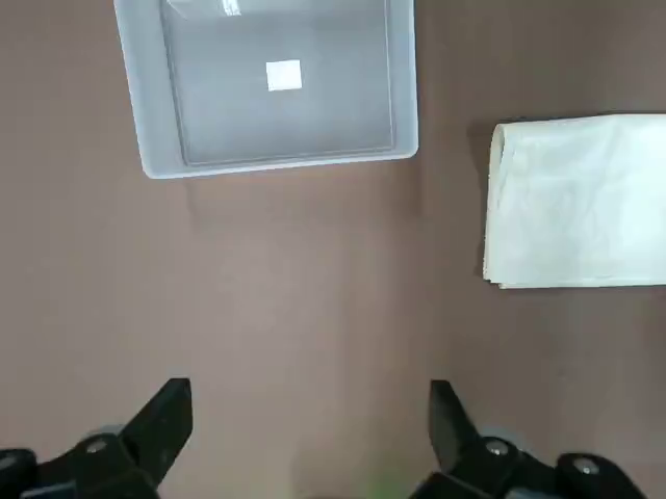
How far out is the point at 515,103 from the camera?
54.9cm

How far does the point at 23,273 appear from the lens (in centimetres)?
60.1

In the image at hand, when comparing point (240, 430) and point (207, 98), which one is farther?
point (240, 430)

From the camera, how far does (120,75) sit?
545mm

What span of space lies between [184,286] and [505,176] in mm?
489

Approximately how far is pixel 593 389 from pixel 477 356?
0.196m

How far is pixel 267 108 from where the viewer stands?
556 millimetres

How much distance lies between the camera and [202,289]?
60.4 centimetres

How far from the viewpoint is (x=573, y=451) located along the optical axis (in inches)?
25.62

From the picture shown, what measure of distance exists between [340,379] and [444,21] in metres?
0.532

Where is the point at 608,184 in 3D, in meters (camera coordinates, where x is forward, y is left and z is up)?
(0.550, -0.376, 0.097)

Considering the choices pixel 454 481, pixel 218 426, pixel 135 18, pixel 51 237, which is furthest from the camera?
pixel 218 426

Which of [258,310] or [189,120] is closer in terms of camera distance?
[189,120]

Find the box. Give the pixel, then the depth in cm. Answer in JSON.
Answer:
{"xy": [147, 115], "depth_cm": 48.7}

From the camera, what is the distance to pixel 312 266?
596 mm

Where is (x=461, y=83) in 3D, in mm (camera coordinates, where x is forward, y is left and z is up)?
(545, -172, 233)

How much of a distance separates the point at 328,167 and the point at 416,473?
1.685 feet

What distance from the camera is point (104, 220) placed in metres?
0.585
